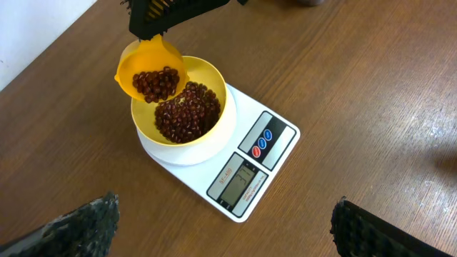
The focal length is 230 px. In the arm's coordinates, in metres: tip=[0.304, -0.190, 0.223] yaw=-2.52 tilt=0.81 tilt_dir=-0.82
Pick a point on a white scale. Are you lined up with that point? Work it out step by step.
White scale: at (227, 167)
Where the gripper would land, going straight down: (250, 212)
Error right in the picture ~ -0.029 m
Error up in the picture ~ 0.057 m
Picture right, in the arm's axes = (cos(yaw), sin(yaw)) = (cos(-2.52), sin(-2.52)) = (-0.813, -0.582)
Picture up, in the arm's axes = (-sin(yaw), cos(yaw)) = (0.582, -0.813)
Move = error right * picture right + error up * picture up = -0.029 * (-0.813, -0.582) + 0.057 * (0.582, -0.813) = (0.057, -0.029) m
Goal = tip + move = (0.304, -0.190) + (0.057, -0.029) = (0.361, -0.219) m
Length of the move = sqrt(0.057**2 + (-0.029)**2) = 0.064 m
Lined up (within 0.02 m)? 0.064 >= 0.02, so no
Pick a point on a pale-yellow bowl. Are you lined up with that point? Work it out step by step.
Pale-yellow bowl: at (203, 74)
Where the gripper would land, going straight down: (250, 212)
Error right in the picture ~ -0.057 m
Error up in the picture ~ 0.175 m
Picture right, in the arm's axes = (cos(yaw), sin(yaw)) = (cos(-2.52), sin(-2.52)) = (-0.813, -0.582)
Picture up, in the arm's axes = (-sin(yaw), cos(yaw)) = (0.582, -0.813)
Move = error right * picture right + error up * picture up = -0.057 * (-0.813, -0.582) + 0.175 * (0.582, -0.813) = (0.148, -0.109) m
Goal = tip + move = (0.304, -0.190) + (0.148, -0.109) = (0.452, -0.299) m
Length of the move = sqrt(0.148**2 + (-0.109)**2) = 0.184 m
Lined up (within 0.02 m)? 0.184 >= 0.02, so no
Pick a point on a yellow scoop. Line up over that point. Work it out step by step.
Yellow scoop: at (151, 54)
Where the gripper would land, going straight down: (250, 212)
Error right in the picture ~ -0.078 m
Error up in the picture ~ 0.131 m
Picture right, in the arm's axes = (cos(yaw), sin(yaw)) = (cos(-2.52), sin(-2.52)) = (-0.813, -0.582)
Picture up, in the arm's axes = (-sin(yaw), cos(yaw)) = (0.582, -0.813)
Move = error right * picture right + error up * picture up = -0.078 * (-0.813, -0.582) + 0.131 * (0.582, -0.813) = (0.140, -0.061) m
Goal = tip + move = (0.304, -0.190) + (0.140, -0.061) = (0.444, -0.251) m
Length of the move = sqrt(0.140**2 + (-0.061)**2) = 0.153 m
Lined up already (within 0.02 m)? 0.153 >= 0.02, so no
